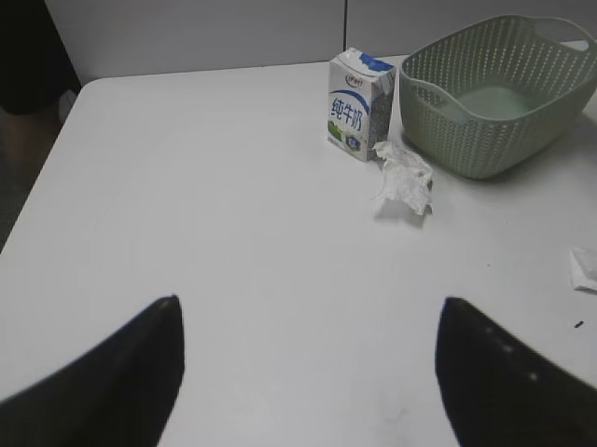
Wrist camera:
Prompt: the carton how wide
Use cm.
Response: 7.2 centimeters

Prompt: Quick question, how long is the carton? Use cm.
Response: 11.4 centimeters

